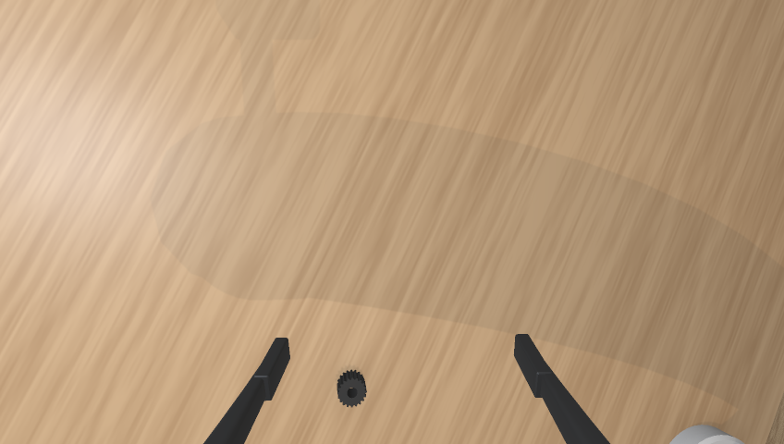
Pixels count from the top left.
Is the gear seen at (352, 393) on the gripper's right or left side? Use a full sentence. Relative to the gripper, the gear seen at (352, 393) is on the left.
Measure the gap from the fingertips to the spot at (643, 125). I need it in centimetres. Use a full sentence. The straight-line distance between the gripper tips and the spot at (643, 125) is 32.1 centimetres.
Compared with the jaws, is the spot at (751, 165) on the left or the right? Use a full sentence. Aligning the TCP with the spot at (751, 165) requires a shift to the right.
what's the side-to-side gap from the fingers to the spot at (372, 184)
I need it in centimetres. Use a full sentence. In the left-right direction, the spot at (372, 184) is displaced from the claw by 2.2 centimetres to the left.
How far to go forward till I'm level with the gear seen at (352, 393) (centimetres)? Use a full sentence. Along the tool axis, the gear seen at (352, 393) sits beyond the tool tip by 8.6 centimetres.
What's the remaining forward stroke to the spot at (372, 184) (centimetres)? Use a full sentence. Ignoring sideways offset, the spot at (372, 184) is ahead of the fingertips along the gripper's pointing direction by 14.4 centimetres.
